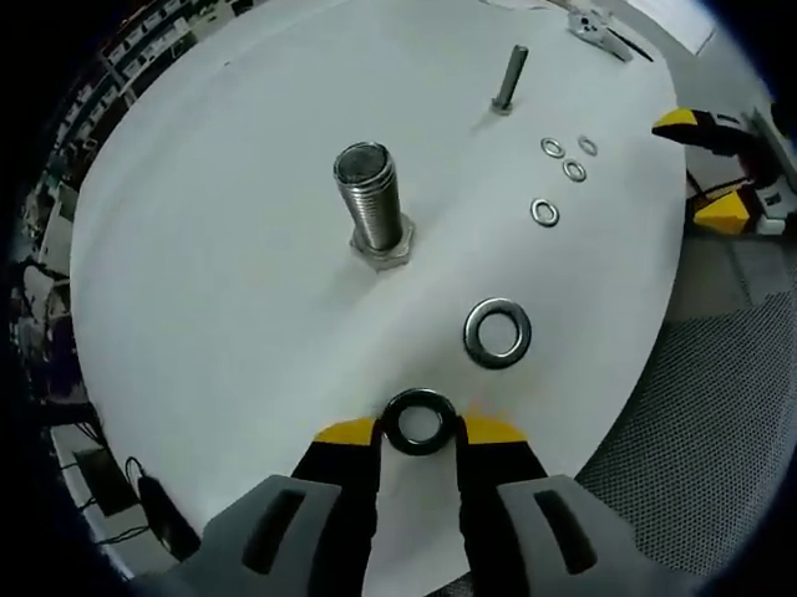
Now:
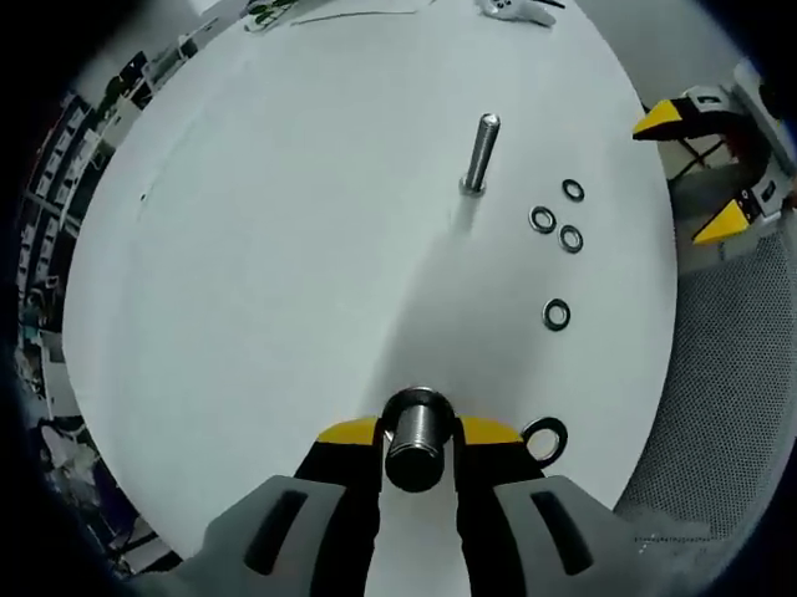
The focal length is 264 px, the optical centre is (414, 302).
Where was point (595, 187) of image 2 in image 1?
[611, 156]
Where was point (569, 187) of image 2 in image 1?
[585, 143]
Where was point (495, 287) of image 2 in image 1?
[493, 168]
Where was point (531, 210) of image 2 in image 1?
[543, 138]
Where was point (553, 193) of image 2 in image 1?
[568, 138]
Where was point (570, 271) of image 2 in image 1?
[568, 190]
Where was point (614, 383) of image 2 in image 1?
[594, 314]
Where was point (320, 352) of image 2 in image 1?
[322, 166]
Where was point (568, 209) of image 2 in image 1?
[579, 154]
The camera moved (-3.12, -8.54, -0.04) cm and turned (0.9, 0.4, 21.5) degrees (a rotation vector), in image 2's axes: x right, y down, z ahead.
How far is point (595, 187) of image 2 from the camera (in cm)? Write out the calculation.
Same point in image 1: (611, 156)
Lens distortion: too large to triangulate
Depth by eye ~ 15.4 cm
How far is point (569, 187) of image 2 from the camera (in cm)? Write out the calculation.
Same point in image 1: (585, 143)
Lens distortion: too large to triangulate
Depth by eye ~ 15.4 cm
